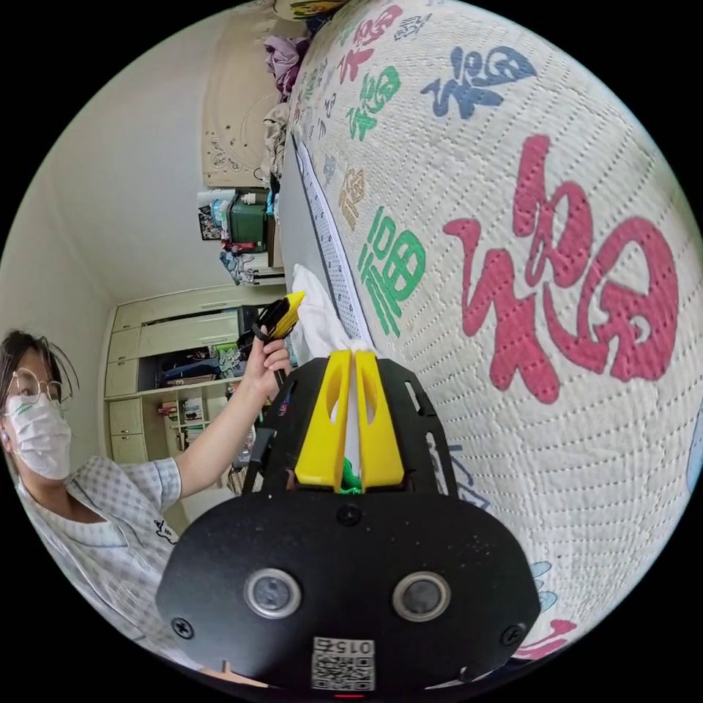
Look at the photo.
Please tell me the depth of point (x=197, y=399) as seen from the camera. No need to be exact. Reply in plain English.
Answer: The depth is 223 centimeters.
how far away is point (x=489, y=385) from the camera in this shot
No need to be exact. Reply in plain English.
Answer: Its depth is about 10 centimeters.
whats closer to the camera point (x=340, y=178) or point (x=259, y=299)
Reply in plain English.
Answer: Should be point (x=340, y=178).
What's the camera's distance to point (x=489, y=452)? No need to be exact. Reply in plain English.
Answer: Point (x=489, y=452) sits about 10 centimeters away.
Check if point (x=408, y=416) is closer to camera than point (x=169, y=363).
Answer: Yep.
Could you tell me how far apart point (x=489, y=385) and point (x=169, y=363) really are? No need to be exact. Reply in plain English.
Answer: I get 294 centimeters.
